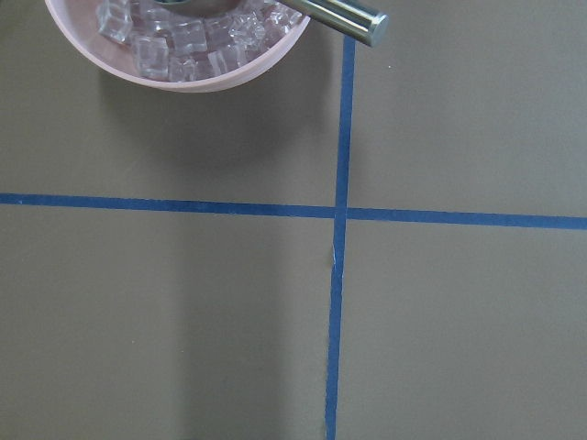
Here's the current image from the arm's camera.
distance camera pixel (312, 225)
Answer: 14 in
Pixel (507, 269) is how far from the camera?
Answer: 14 in
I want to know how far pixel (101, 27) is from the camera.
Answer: 12 in
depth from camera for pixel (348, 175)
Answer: 14 in
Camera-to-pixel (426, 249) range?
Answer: 14 in
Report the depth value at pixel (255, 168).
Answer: 14 in
